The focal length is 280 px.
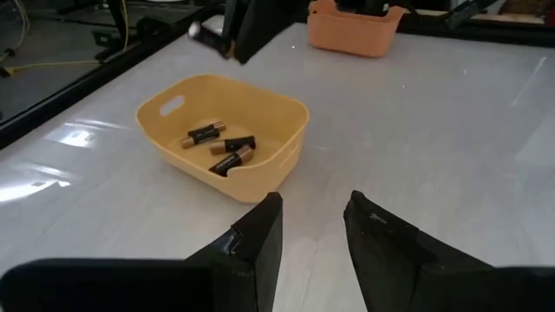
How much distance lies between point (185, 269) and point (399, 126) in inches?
13.64

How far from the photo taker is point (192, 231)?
0.788ft

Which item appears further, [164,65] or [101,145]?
[164,65]

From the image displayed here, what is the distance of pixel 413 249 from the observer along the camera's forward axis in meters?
0.063

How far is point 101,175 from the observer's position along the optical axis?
0.951 feet

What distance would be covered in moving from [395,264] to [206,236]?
0.649 ft

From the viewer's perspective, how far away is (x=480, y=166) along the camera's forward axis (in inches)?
11.33

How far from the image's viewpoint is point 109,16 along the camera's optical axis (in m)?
3.452

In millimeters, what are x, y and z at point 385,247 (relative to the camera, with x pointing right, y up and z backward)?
(26, -22, -69)

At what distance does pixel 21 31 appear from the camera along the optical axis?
321.9 centimetres

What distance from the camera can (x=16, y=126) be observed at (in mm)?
335

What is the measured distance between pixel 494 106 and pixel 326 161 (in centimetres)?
25.4

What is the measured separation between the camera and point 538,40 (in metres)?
0.494

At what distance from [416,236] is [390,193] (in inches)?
8.25

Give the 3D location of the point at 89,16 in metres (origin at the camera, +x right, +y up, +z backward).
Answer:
(-2.401, 1.804, -3.503)

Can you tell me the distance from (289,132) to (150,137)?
0.137 m

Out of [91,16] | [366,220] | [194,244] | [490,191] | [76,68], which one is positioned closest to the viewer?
[366,220]

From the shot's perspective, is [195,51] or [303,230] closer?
[303,230]

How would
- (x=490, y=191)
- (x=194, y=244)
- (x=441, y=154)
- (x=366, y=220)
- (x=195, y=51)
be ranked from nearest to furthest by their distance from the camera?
(x=366, y=220) < (x=194, y=244) < (x=490, y=191) < (x=441, y=154) < (x=195, y=51)

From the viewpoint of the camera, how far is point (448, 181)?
275 mm

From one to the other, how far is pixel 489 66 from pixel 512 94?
0.087 m

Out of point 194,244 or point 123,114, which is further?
point 123,114

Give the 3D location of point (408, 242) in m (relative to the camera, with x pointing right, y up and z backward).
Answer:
(0.030, -0.020, -0.066)
